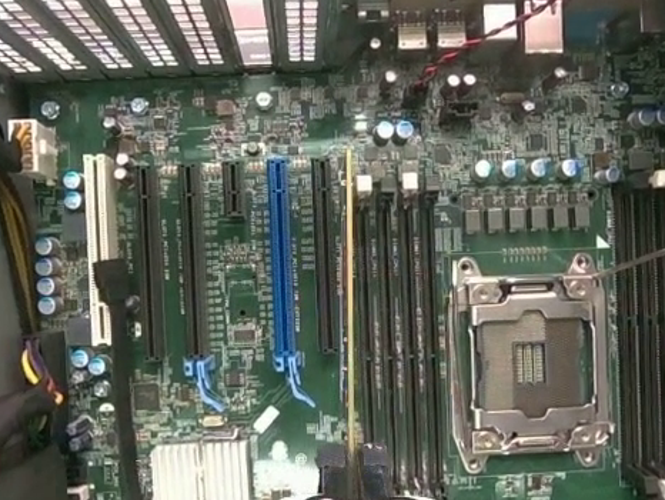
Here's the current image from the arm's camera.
**the depth at the green motherboard at pixel (239,297)?**
26.6 centimeters

**The empty processor socket at pixel (530,360) — depth?**
26.9 centimeters

**Does the surface at (604,66) lie beyond 50 centimeters of the camera?**
no

**So how far away from us is the surface at (77,300) in this picture?**
26.2 centimeters

**Depth of the surface at (72,69) minus depth of the surface at (161,19)?**
4.4 centimeters

